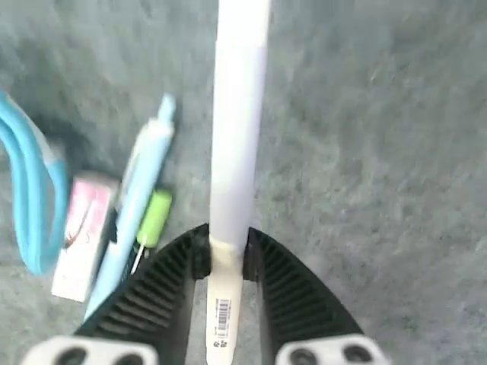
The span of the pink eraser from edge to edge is 16 millimetres.
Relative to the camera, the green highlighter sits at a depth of 156 millimetres.
